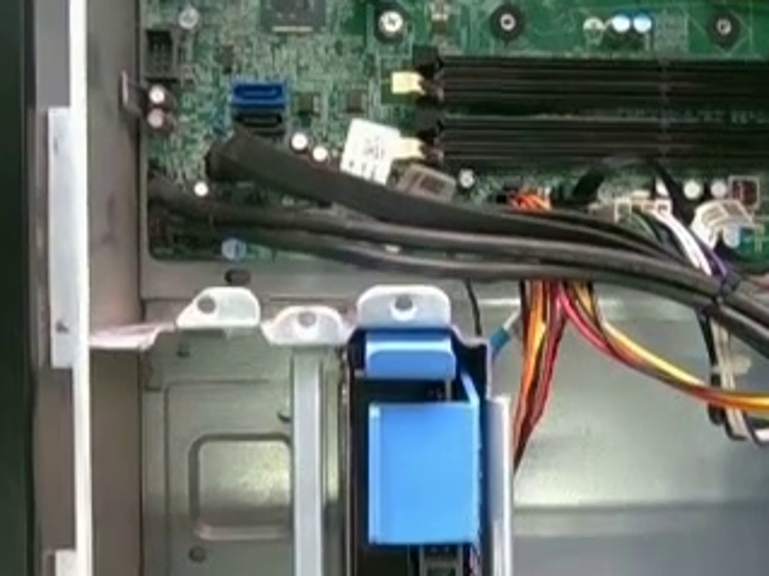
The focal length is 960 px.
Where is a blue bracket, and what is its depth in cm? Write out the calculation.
Location: (420, 439)
Opposite edges: (421, 332), (427, 544)
Size in the image = √((427 - 421)² + (544 - 332)²) = 212 px
Real size ≈ 4.0 cm
Distance from the camera = focal length · real size / size in the image = 960 · 4.0 / 212 = 18.1 cm
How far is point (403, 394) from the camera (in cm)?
18.2
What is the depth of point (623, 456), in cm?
34.5
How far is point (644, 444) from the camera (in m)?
0.35
